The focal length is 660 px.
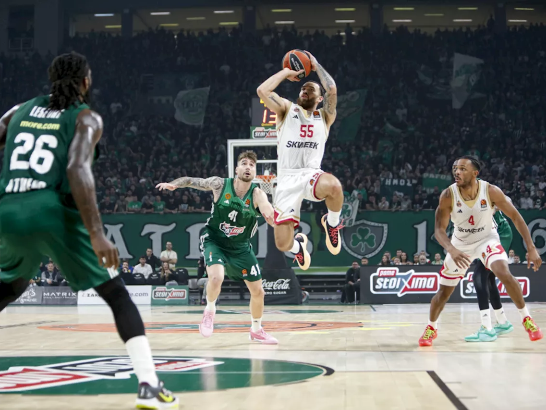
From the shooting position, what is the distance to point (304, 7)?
1231 inches

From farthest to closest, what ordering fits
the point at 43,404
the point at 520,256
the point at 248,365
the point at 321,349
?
the point at 520,256 → the point at 321,349 → the point at 248,365 → the point at 43,404

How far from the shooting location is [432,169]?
2372 centimetres

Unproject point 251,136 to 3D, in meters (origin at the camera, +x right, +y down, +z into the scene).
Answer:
(-0.54, -1.74, 16.77)

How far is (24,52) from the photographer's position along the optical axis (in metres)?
29.3

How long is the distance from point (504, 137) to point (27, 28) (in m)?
21.2

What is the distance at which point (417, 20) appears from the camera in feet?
104

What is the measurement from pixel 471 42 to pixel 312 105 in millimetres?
22476

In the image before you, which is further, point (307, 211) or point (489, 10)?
point (489, 10)

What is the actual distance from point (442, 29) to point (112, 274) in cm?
3109

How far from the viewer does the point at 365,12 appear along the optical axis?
3112cm

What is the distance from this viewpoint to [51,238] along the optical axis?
3.67 m

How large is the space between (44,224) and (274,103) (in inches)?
172

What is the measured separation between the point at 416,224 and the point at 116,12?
18.6 metres

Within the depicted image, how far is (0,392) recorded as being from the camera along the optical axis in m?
4.28

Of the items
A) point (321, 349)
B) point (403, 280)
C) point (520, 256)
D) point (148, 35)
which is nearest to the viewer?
point (321, 349)

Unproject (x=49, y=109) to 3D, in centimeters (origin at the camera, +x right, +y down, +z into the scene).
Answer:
(-131, -56, 388)

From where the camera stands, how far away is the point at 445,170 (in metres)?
24.0

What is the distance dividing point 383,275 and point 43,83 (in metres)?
17.7

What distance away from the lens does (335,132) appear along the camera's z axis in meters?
26.4

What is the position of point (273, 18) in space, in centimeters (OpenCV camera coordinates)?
(5, -890, 3158)

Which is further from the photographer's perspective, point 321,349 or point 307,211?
point 307,211

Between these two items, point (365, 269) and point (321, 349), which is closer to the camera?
point (321, 349)
